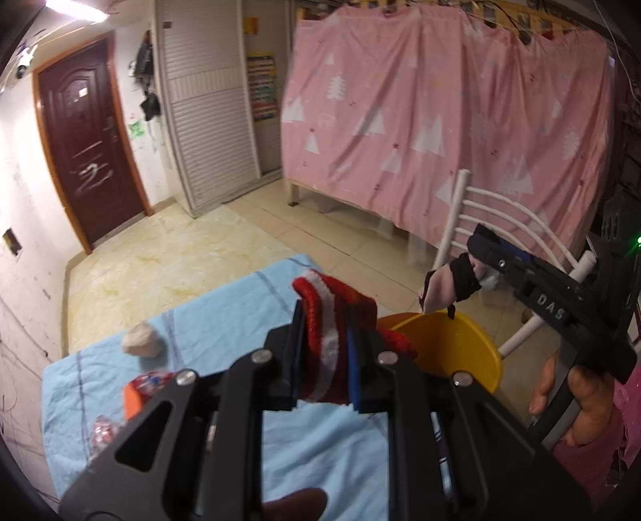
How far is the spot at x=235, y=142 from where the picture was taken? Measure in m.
1.9 meters
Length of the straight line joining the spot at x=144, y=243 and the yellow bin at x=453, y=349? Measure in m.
2.3 meters
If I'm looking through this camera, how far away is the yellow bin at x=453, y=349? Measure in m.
0.5 meters
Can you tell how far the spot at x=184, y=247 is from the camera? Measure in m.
1.7 meters
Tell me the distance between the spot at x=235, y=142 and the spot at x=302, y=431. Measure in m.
2.2 meters
